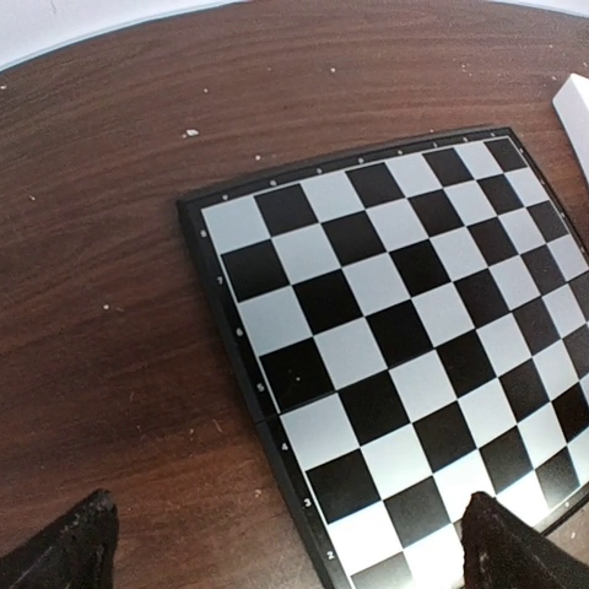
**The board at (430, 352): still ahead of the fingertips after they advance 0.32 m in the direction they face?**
No

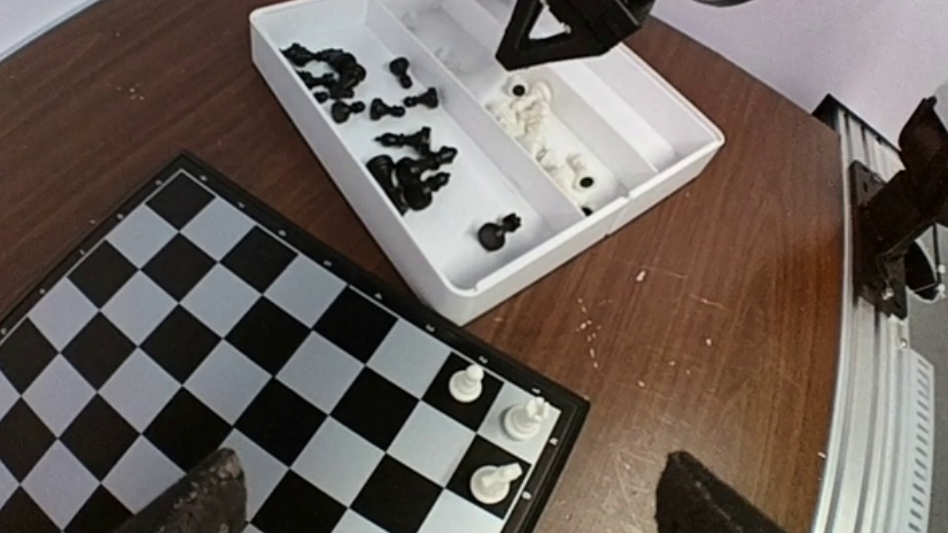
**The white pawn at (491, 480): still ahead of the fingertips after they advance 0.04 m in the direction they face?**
Yes

